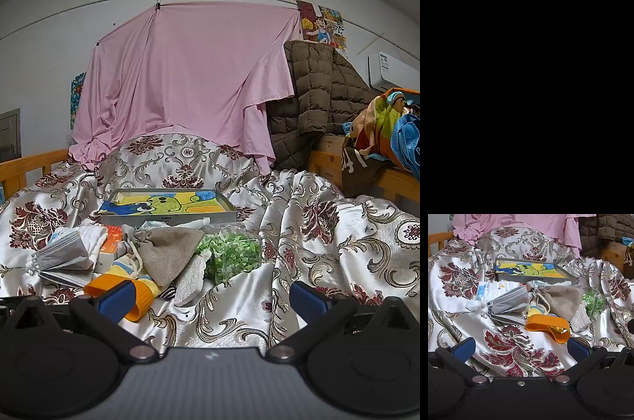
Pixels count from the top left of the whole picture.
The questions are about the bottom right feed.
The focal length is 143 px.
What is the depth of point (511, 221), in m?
1.07
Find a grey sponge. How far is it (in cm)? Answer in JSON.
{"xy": [580, 318], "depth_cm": 35.9}
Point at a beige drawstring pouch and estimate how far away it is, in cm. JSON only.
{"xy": [559, 300], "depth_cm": 40.6}
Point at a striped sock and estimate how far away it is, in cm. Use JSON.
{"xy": [532, 309], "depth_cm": 37.2}
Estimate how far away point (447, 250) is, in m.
0.57
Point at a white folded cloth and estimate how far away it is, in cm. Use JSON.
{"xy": [495, 288], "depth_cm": 36.2}
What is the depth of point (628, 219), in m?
0.76
